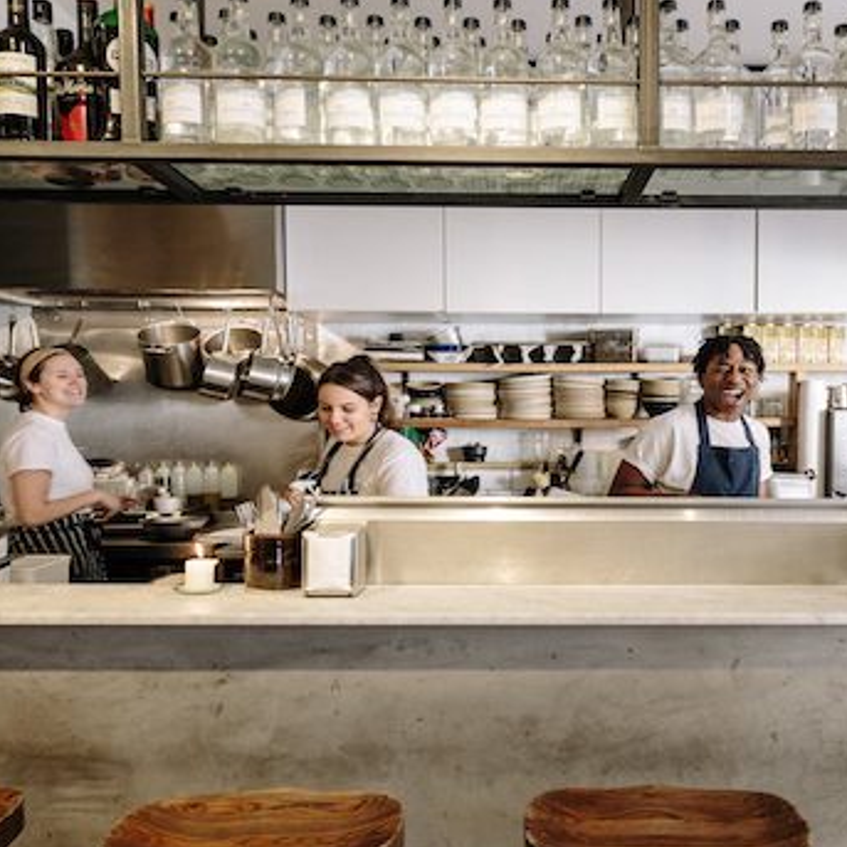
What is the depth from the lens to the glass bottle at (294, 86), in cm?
190.2
